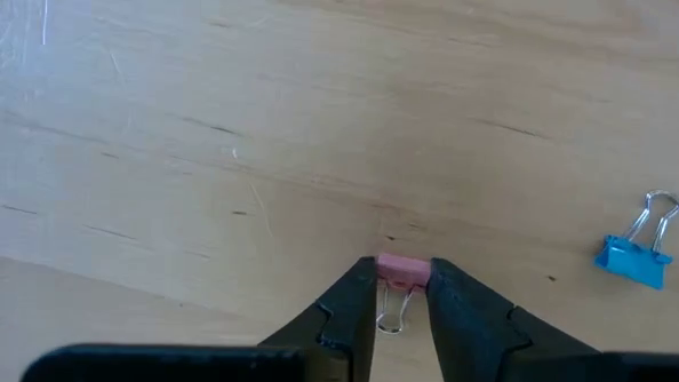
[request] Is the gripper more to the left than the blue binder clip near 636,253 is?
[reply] yes
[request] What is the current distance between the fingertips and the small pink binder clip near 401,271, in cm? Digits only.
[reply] 0.4
